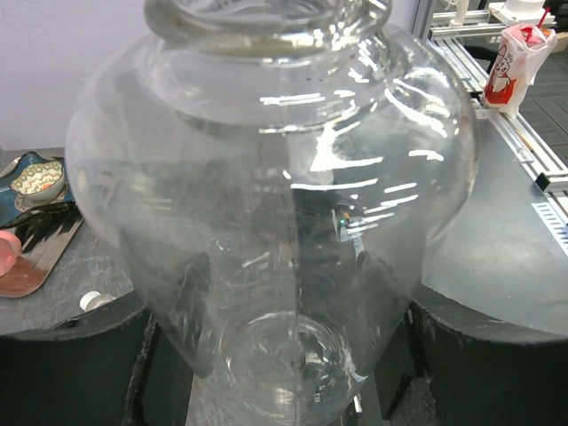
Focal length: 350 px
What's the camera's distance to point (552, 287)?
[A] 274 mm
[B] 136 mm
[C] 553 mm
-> C
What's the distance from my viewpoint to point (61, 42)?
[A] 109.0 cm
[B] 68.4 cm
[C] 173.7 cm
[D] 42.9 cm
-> B
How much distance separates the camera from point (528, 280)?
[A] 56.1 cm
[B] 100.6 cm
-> A
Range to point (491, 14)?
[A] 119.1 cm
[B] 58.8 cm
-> A
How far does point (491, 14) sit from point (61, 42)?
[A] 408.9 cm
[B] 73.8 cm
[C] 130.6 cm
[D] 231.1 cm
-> C
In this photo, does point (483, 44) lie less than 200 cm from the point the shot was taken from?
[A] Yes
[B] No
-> A
